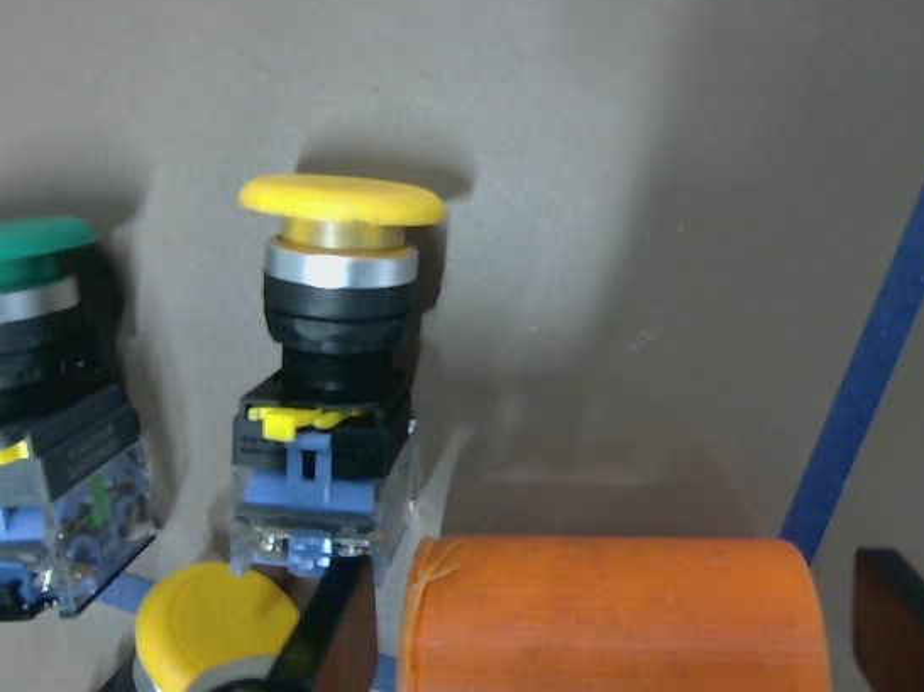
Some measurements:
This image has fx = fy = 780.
> Relative to the fingertips, is the yellow button at <339, 329> or the green button at <43, 361> nearer?
The yellow button.
